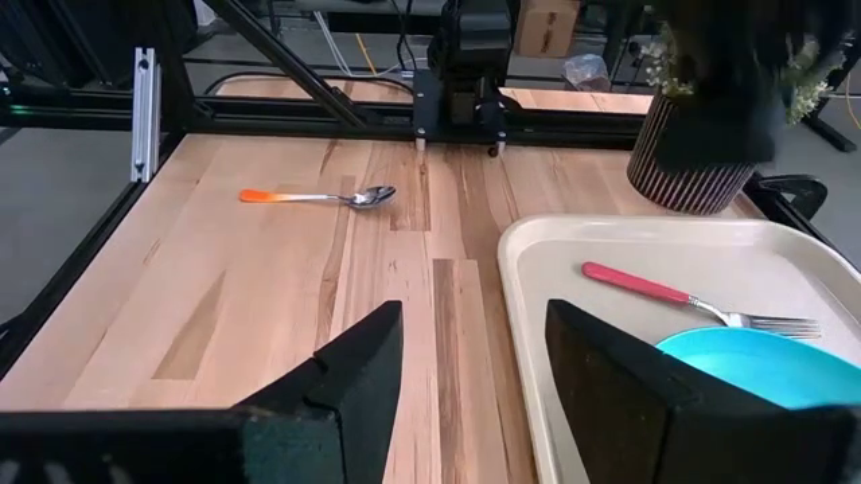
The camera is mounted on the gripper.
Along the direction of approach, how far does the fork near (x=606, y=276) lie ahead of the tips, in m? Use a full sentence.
The axial distance from the jaws to the fork near (x=606, y=276) is 0.279 m.
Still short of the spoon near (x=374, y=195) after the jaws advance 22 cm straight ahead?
Yep
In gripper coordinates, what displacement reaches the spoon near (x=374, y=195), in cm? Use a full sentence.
The hand-frame displacement from the fingertips to the spoon near (x=374, y=195) is 8.1 cm to the left, 6.3 cm down and 36.1 cm forward.
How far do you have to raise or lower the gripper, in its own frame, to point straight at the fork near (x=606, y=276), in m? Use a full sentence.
For the arm to point straight at the fork near (x=606, y=276), its up/down shift in the gripper's own frame is 0.120 m down.
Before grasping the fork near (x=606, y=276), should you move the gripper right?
Yep
